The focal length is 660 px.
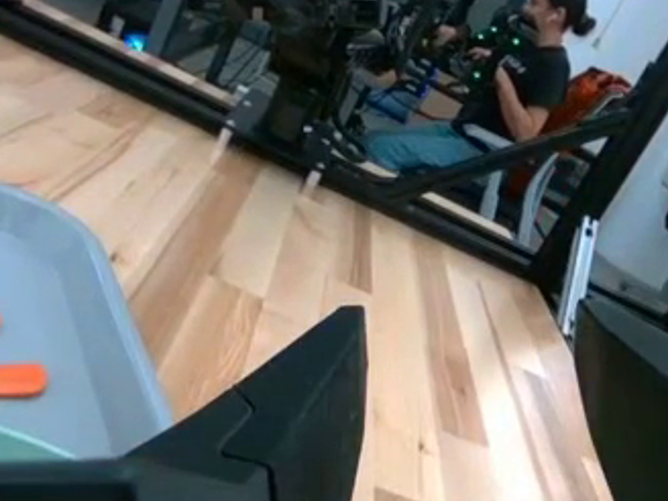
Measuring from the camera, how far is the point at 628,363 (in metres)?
0.081

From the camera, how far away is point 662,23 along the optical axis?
13.548ft

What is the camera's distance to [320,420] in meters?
0.075

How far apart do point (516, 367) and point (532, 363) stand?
0.103ft

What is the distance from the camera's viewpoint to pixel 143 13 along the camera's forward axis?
9.138ft

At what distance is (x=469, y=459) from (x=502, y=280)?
1.211 feet

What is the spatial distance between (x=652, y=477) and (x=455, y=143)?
2.170 metres

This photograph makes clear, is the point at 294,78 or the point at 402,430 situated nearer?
the point at 402,430

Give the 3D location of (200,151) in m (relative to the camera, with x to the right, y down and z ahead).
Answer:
(-0.133, -0.101, 0.683)

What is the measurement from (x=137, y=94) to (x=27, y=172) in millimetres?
261

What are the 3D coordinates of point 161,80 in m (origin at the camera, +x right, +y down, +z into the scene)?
(-0.195, -0.196, 0.773)

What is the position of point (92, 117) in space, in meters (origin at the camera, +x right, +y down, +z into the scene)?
(-0.223, -0.125, 0.635)

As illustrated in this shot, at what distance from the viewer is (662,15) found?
162.07 inches

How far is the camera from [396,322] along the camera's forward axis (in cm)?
55.4

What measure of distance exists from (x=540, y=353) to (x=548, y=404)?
96mm

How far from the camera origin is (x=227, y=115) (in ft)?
2.570

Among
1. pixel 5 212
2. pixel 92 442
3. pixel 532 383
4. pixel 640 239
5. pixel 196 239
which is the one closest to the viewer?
pixel 92 442

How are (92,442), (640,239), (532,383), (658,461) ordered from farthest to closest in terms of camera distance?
1. (640,239)
2. (532,383)
3. (92,442)
4. (658,461)

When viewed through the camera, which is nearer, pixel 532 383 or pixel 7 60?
pixel 532 383

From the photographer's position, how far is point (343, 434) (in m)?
0.086

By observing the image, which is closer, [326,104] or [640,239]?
[326,104]

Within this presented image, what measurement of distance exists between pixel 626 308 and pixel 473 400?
0.445m

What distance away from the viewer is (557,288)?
0.793 meters
